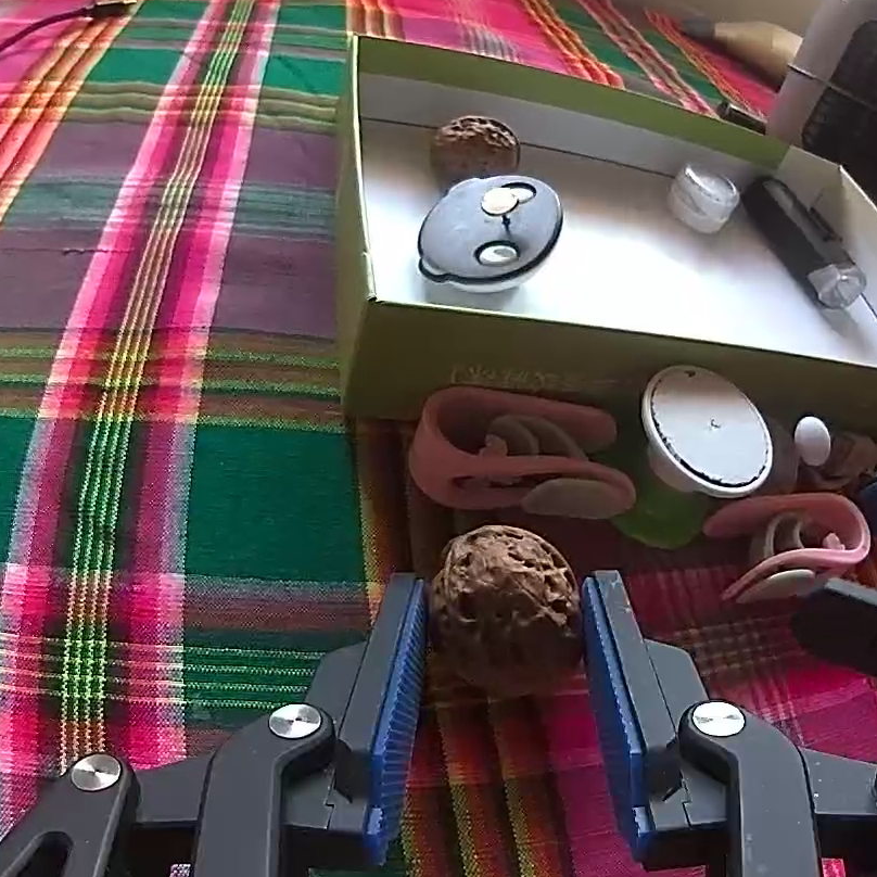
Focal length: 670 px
### Which of these two is further from the camera: the green box seen at (611, 358), the small white jar seen at (703, 195)?
The small white jar

### Which is farther out, the round grey lid seen at (492, 228) or the white round lid seen at (703, 434)?
The round grey lid

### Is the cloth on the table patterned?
Yes, it's plaid.

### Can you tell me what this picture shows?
A gripper with blue-padded jaws is around a walnut on a colourful plaid cloth, with pink clips and a green box holding a few small items nearby.

### How wide is the round grey lid seen at (492, 228), so I know how far to open the claw?
0.04 meters

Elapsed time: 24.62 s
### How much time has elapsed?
The elapsed time is 24.62 s.

